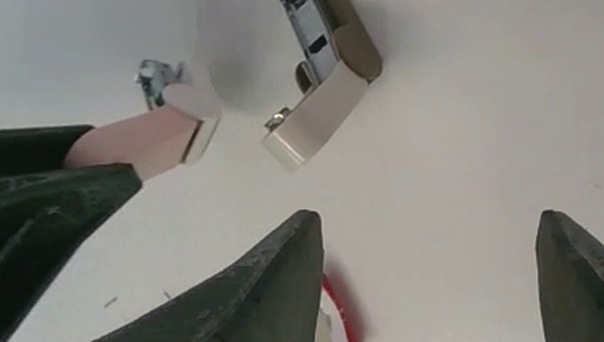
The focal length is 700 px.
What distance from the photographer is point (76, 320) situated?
1.488 ft

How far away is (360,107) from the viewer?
0.30 meters

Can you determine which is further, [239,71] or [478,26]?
[239,71]

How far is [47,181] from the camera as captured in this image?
235mm

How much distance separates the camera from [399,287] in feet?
0.96

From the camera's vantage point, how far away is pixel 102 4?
16.54 inches

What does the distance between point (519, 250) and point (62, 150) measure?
16.9cm

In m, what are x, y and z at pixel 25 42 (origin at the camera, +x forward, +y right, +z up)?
(0.476, -0.171, 0.082)

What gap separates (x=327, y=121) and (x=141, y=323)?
0.16 meters

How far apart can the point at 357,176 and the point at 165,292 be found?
0.15m

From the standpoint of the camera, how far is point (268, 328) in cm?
10.2

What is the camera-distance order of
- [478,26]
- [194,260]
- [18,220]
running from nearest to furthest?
[18,220], [478,26], [194,260]

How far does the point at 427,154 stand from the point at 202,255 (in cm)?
14.6

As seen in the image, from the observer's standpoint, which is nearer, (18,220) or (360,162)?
(18,220)

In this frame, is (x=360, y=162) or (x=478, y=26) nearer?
(x=478, y=26)

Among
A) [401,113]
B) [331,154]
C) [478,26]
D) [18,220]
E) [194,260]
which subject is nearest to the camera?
[18,220]

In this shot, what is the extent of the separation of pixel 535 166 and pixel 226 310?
0.601 feet

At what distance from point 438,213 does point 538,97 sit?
0.06 m

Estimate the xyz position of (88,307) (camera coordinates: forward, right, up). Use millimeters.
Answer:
(444, -122, -80)

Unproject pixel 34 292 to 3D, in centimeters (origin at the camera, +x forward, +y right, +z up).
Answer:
(25.1, -8.6, -4.0)

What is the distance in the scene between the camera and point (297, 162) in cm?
24.3

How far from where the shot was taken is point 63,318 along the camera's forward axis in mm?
462

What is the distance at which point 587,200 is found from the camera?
23.7 centimetres
